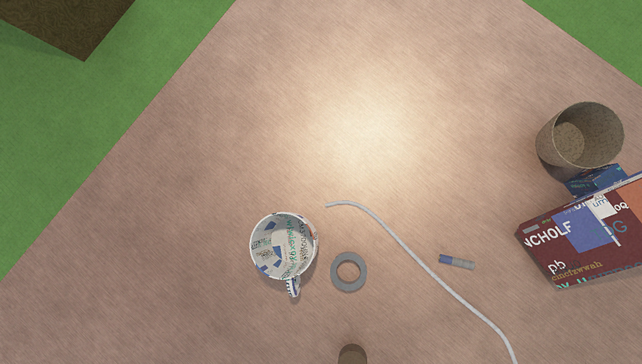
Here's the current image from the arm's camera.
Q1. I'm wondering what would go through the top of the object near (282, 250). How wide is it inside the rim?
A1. 7.5cm

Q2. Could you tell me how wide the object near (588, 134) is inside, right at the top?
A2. 7.5cm

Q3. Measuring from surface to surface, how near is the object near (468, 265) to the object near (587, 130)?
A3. 15.5cm

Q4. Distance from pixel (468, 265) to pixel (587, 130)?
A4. 22.4cm

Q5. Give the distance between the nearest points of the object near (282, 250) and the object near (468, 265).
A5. 15.7cm

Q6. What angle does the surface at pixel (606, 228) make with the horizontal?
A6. 39 degrees

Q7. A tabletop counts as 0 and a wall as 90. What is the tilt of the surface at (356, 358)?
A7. 1 degree

